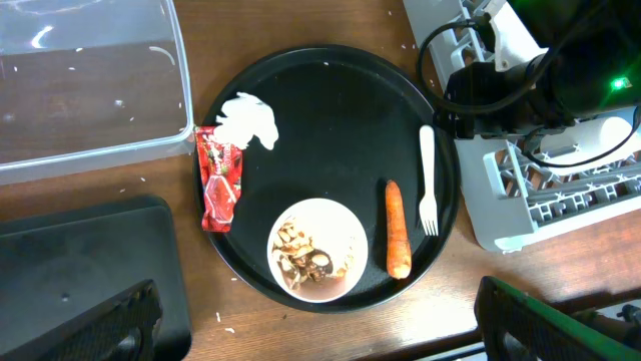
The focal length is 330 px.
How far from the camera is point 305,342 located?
41.1 centimetres

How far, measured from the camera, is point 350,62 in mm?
481

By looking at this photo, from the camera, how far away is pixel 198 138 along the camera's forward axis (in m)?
0.396

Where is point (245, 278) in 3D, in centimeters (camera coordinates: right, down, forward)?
(-9.1, 11.6, 39.1)

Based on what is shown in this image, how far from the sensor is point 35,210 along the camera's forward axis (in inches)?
14.79

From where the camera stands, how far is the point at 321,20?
492 mm

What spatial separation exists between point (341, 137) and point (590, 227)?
438 mm

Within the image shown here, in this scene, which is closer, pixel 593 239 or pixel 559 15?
pixel 559 15

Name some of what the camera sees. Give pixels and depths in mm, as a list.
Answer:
- shallow black rectangular tray [81,271]: 372 mm
- bowl [319,250]: 404 mm

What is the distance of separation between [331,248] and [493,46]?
0.914 ft

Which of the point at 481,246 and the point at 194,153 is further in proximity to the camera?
the point at 481,246

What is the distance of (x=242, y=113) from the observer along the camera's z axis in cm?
41.5

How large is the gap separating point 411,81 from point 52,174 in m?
0.478

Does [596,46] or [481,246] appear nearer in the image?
[596,46]

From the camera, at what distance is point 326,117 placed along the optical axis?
463mm

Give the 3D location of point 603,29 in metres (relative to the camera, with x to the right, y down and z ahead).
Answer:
(0.170, -0.092, 0.195)

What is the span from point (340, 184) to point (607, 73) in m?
0.301

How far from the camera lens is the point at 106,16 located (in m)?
0.373
